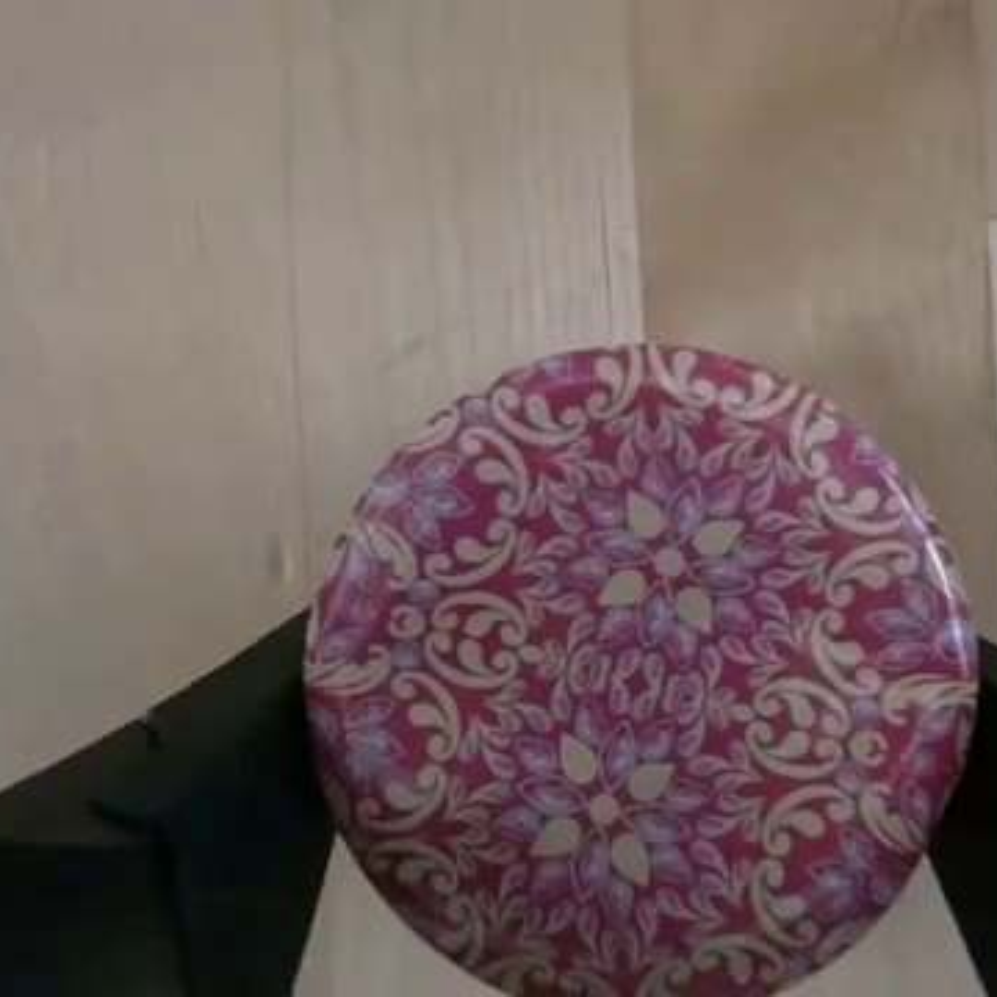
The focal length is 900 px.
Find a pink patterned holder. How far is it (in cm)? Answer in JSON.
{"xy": [641, 660], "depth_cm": 8.1}
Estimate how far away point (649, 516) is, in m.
0.08
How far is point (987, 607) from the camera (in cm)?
12.5
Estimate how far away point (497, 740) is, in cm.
8.1
